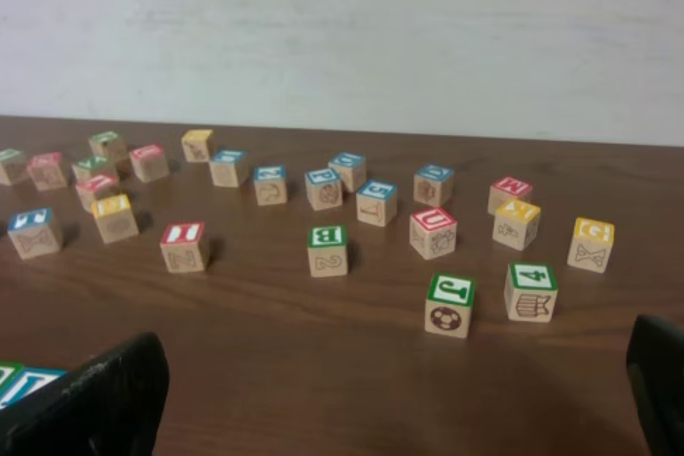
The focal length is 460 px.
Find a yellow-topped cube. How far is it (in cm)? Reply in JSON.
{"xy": [594, 232], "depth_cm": 36.9}
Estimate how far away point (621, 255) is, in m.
0.395
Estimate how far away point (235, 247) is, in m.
0.411
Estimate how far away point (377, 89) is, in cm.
60.6
